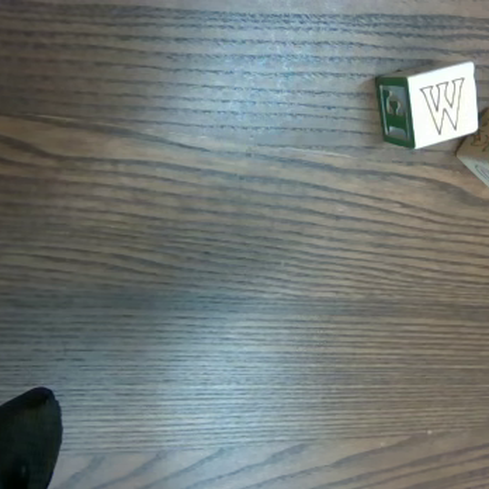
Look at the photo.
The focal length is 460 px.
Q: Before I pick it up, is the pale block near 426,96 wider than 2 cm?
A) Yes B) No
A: A
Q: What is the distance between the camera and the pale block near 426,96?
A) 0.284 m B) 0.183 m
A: B
